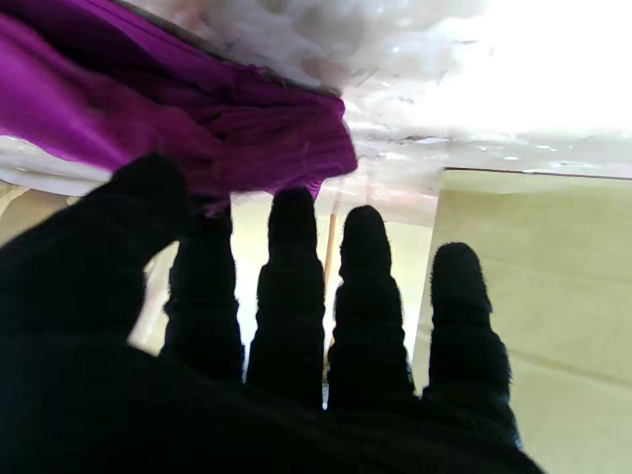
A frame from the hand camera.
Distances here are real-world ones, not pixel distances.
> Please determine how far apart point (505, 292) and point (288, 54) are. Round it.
18 cm
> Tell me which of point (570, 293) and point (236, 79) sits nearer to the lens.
point (236, 79)
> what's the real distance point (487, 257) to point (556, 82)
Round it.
13 cm
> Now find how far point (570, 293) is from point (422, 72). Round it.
16 cm
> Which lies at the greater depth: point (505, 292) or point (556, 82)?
point (505, 292)
